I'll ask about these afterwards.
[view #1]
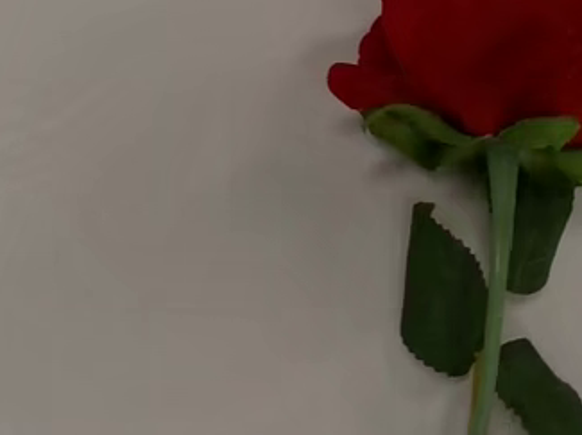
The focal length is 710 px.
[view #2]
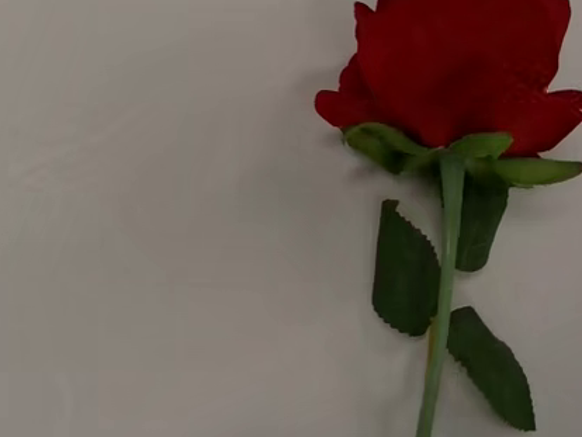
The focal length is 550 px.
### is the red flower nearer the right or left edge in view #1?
right

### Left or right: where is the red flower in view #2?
right

